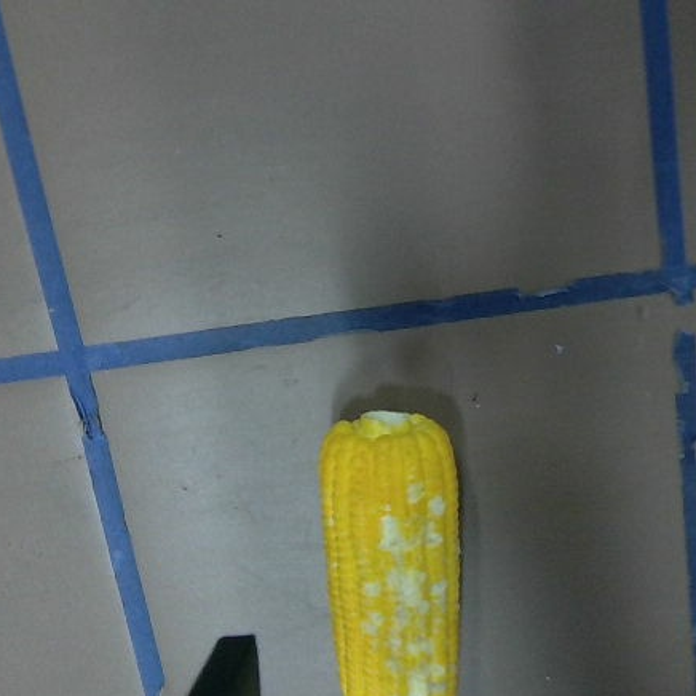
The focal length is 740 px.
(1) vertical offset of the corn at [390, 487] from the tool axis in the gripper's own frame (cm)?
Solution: In end-effector coordinates, the vertical delta from the gripper's pointing axis to the corn is 1.1 centimeters up.
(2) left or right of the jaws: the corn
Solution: In this image, the corn sits on the gripper's left.
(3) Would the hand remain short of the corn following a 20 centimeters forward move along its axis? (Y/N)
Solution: N
